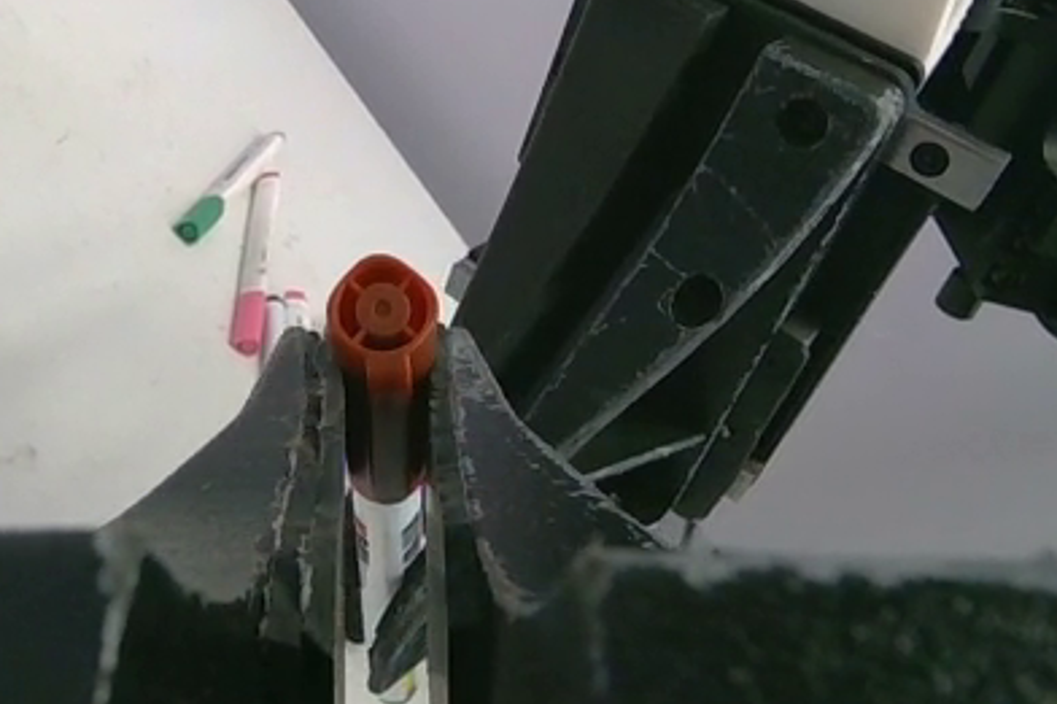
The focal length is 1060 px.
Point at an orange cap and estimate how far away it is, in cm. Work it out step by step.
Location: (381, 311)
Opposite edges: (337, 284), (432, 363)
Span in pixels = √((432 − 337)² + (363 − 284)²) = 124 px
True span ≈ 1.4 cm
Depth = focal length × true span / span in pixels = 1060 × 1.4 / 124 = 12.0 cm
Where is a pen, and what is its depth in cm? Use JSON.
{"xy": [262, 203], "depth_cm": 53.6}
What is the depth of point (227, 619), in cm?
4.7
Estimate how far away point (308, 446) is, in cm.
9.9
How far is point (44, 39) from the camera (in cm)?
48.9
